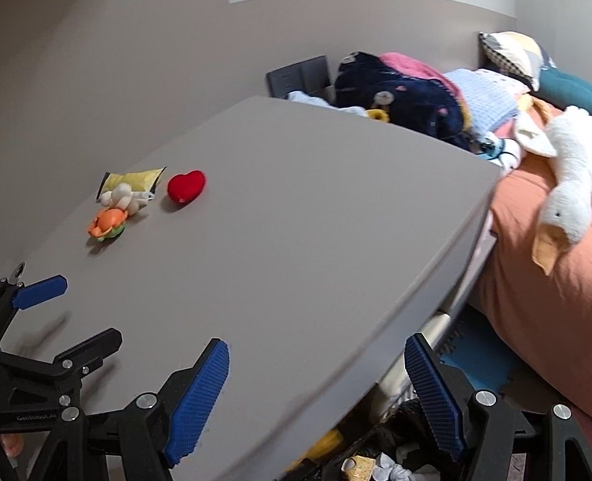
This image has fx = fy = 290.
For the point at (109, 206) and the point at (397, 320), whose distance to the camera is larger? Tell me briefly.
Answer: The more distant is the point at (109, 206).
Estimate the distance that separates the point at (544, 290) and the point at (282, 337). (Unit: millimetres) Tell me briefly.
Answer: approx 688 mm
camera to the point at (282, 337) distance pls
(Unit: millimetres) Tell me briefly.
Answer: It's about 182 mm away.
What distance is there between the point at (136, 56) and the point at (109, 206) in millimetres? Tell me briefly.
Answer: 270 mm or so.
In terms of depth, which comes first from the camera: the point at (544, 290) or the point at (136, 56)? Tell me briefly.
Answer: The point at (136, 56), I think.
